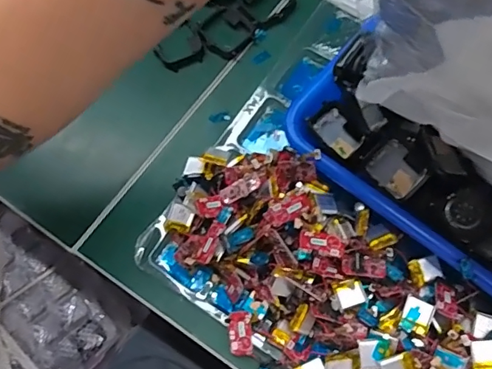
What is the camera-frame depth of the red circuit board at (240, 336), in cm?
32.3
